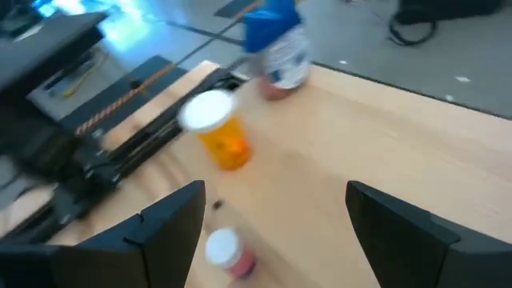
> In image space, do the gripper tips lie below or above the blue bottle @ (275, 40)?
below
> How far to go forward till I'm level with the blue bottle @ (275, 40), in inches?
6.8
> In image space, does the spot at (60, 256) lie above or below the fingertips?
below
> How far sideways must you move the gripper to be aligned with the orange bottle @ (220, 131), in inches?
left 1.6
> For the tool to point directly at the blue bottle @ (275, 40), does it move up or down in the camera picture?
up
